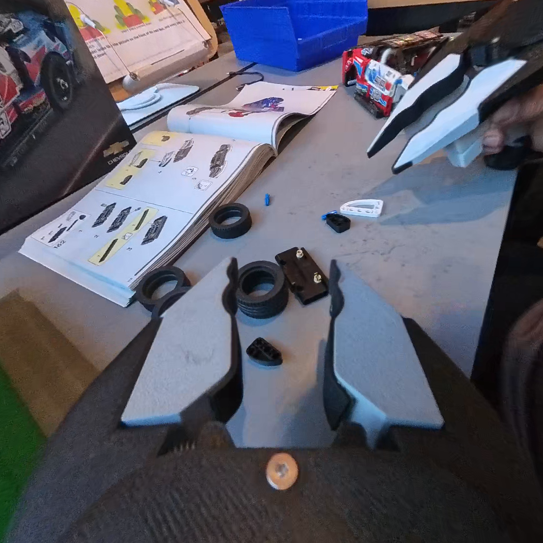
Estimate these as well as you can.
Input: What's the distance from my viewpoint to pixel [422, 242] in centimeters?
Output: 22.9 cm.
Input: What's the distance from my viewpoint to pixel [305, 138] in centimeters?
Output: 39.2 cm.
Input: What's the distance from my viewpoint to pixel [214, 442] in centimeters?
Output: 5.6 cm.
